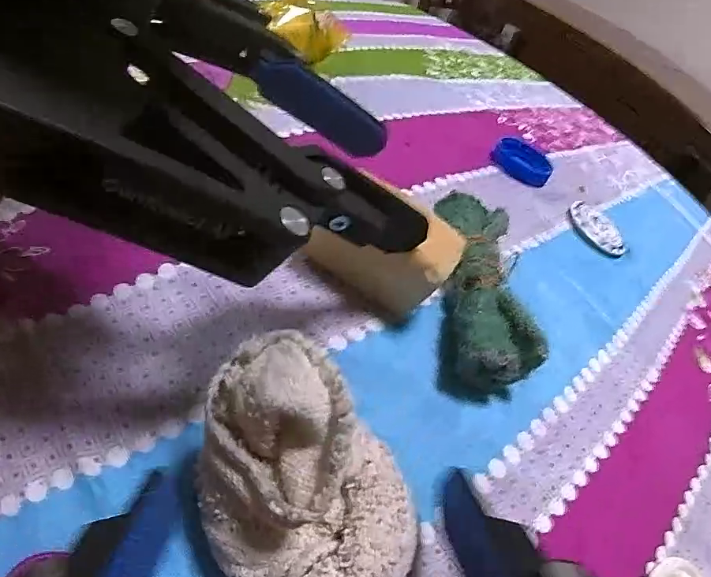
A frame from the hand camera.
**Question:** closer to camera: the spot at pixel (107, 318) or the beige rolled cloth located at (301, 484)?
**Answer:** the beige rolled cloth located at (301, 484)

**Question:** Need to know if the spot at pixel (389, 262) is further from the camera than the spot at pixel (253, 240). Reply YES or NO.
**Answer:** YES

**Question:** How far is the spot at pixel (482, 136) from me, looking through this camera? No need to be exact.
**Answer:** 32 cm

**Question:** Camera-wise, the spot at pixel (96, 572) or the spot at pixel (287, 503), which is closer?
**Answer:** the spot at pixel (96, 572)

